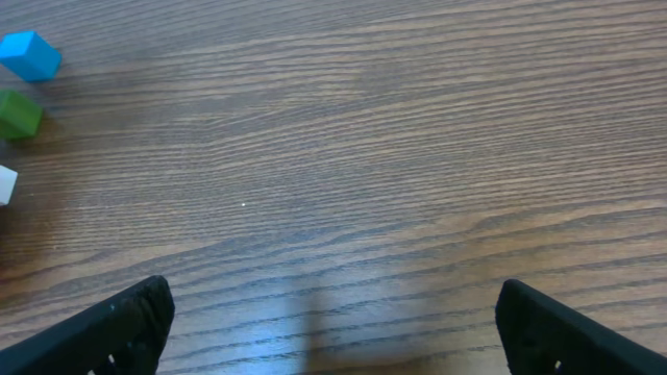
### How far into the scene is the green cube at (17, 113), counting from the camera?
25.1 cm.

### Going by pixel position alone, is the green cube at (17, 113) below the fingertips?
No.

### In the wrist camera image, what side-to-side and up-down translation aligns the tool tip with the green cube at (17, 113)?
Left: 23.7 cm and up: 0.6 cm.

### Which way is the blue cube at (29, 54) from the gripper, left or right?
Left.

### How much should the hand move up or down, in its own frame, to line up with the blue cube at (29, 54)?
Up: 4.1 cm.

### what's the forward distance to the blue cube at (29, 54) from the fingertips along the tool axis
21.6 cm.

